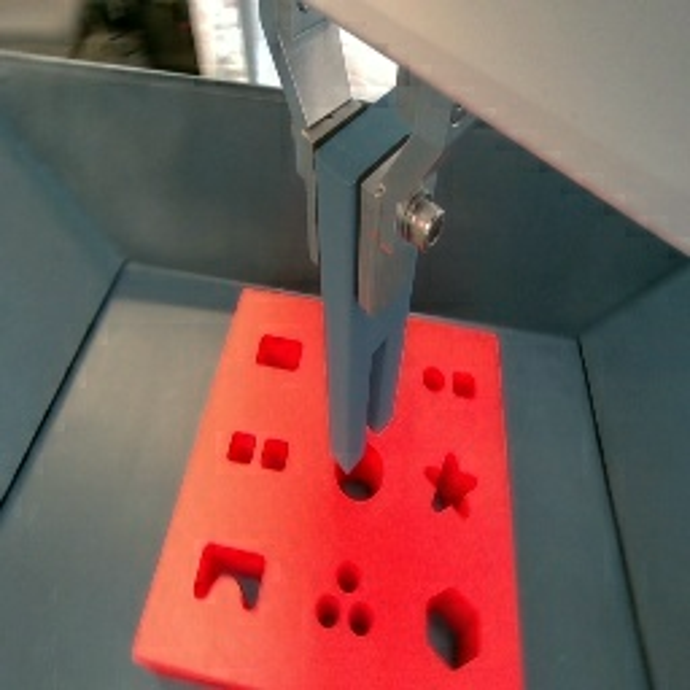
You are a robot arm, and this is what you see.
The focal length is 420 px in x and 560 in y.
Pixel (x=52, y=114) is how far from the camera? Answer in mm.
391

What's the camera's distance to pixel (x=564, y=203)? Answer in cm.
36.6

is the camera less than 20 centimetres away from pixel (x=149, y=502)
No.

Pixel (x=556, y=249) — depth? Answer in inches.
15.3

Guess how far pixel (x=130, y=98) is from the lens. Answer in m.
0.375

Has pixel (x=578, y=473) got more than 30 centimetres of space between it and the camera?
Yes.

